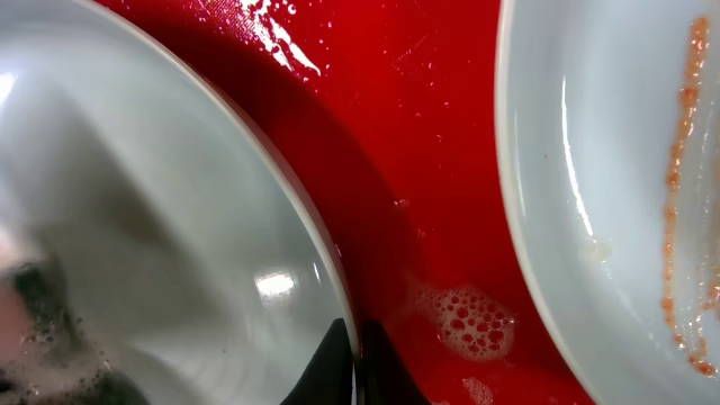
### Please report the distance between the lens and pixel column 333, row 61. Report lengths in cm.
Somewhere near 8.1 centimetres.

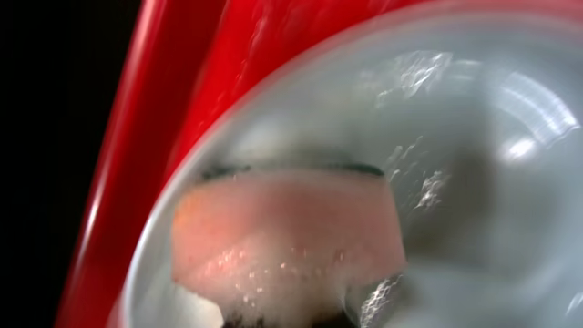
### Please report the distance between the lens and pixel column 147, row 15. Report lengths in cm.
Somewhere near 6.8 centimetres.

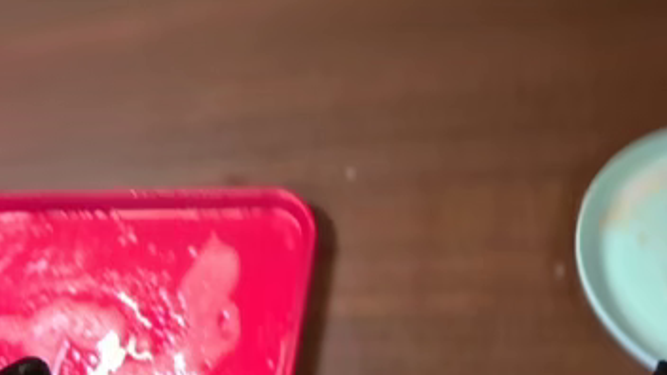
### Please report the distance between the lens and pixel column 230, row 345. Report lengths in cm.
Somewhere near 46.9 centimetres.

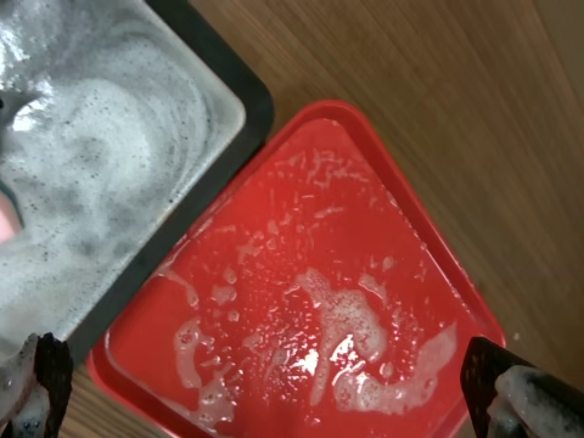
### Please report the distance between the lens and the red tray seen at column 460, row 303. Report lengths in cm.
Somewhere near 45.5 centimetres.

